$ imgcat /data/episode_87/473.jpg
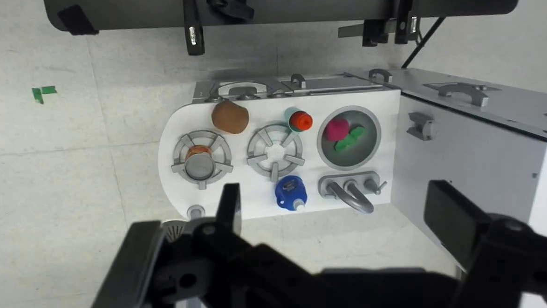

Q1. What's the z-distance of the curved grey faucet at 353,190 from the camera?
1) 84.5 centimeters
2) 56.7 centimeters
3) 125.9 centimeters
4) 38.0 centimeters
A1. 1

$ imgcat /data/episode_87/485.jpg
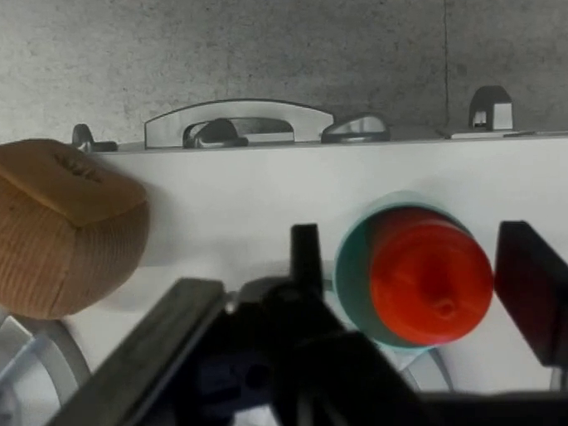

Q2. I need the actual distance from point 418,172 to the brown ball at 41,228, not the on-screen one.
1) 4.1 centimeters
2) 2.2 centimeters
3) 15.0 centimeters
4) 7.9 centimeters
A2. 3

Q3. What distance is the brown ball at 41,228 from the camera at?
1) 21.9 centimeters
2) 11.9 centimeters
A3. 1

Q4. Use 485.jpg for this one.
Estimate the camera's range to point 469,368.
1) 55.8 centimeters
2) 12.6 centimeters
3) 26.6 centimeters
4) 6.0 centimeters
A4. 3

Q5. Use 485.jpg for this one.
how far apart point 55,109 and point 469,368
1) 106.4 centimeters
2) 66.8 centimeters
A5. 2

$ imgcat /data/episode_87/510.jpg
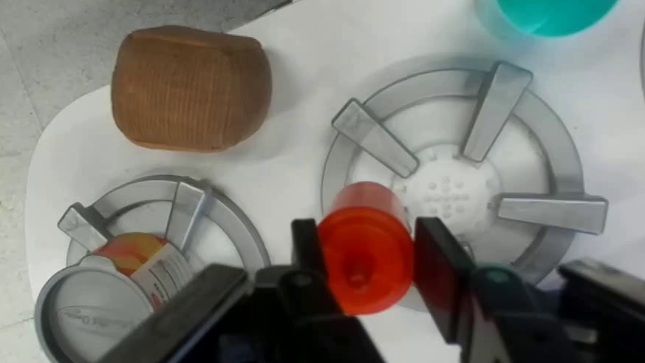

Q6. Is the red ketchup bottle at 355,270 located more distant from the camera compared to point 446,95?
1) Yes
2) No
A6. 2

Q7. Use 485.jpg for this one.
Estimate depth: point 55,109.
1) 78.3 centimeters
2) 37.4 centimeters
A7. 1

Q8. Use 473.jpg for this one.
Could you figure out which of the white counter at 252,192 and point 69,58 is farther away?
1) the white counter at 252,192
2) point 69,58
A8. 2

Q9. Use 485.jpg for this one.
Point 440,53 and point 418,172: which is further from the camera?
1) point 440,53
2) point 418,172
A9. 1

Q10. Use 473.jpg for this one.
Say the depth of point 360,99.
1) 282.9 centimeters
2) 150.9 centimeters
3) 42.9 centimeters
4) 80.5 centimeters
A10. 4

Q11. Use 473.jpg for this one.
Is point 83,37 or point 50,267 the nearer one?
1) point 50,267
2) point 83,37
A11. 2

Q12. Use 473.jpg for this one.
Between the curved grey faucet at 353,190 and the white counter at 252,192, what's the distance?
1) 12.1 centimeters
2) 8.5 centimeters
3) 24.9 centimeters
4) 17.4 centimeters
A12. 3

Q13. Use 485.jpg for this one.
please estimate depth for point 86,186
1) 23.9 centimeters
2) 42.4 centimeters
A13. 1

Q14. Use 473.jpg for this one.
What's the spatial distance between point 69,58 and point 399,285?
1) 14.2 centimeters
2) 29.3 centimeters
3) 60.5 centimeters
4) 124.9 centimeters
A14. 4

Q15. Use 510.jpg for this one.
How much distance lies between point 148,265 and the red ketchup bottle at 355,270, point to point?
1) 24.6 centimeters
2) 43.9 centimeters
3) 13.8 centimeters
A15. 3

